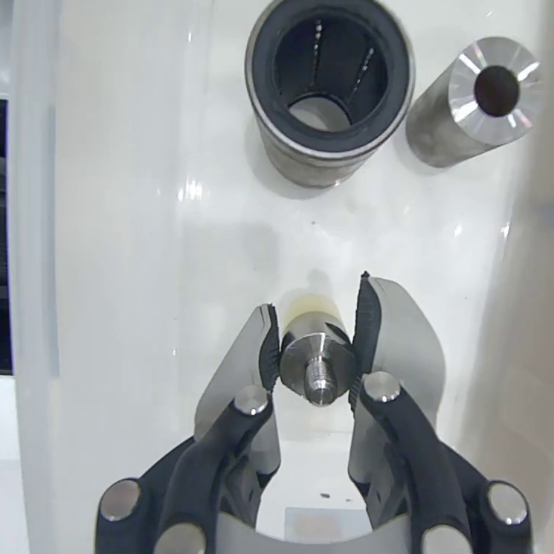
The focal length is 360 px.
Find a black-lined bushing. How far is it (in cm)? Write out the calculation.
Pixel: (327, 42)
Endpoints: (252, 105), (411, 56)
Size in pixels = sqrt((411 - 252)**2 + (105 - 56)**2) = 166 px
Actual size ~ 5.0 cm
Distance from the camera = focal length * actual size / size in pixels = 360 * 5.0 / 166 = 10.8 cm
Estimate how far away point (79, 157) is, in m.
0.101
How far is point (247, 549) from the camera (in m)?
0.058
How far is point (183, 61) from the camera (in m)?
0.160
